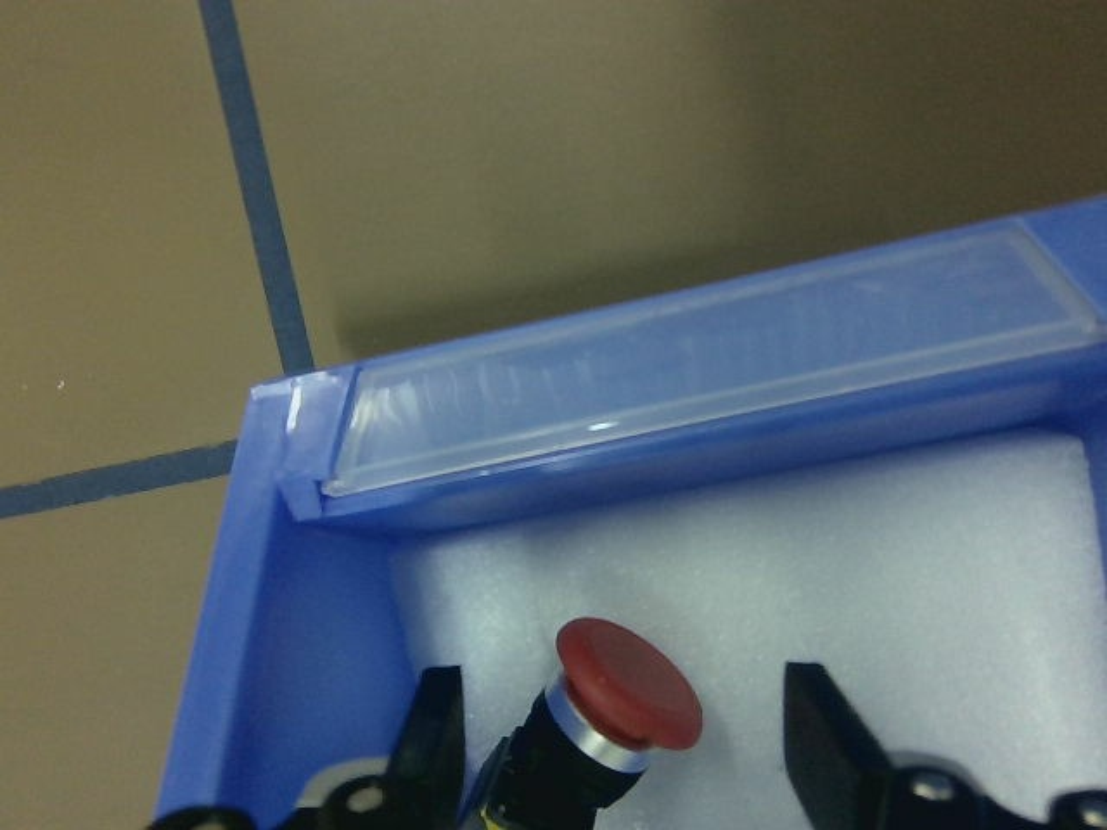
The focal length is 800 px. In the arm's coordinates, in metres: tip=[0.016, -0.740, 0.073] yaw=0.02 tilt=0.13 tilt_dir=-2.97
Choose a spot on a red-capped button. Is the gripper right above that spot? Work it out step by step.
Red-capped button: at (625, 683)
Spot straight below the gripper: (624, 663)
Gap right in the image ≈ 0.000 m
Gap up in the image ≈ -0.003 m
Image right, in the arm's axes = (cos(yaw), sin(yaw)) = (cos(0.02), sin(0.02)) = (1.000, 0.020)
Image up, in the arm's axes = (-sin(yaw), cos(yaw)) = (-0.020, 1.000)
Move = gap right × image right + gap up × image up = 0.000 × (1.000, 0.020) + (-0.003) × (-0.020, 1.000) = (0.000, -0.003) m
Goal = tip + move = (0.016, -0.740) + (0.000, -0.003) = (0.016, -0.743) m
Distance to move = √(0.000² + (-0.003)²) = 0.003 m
Lined up (within 0.02 m)? 0.003 < 0.02, so yes
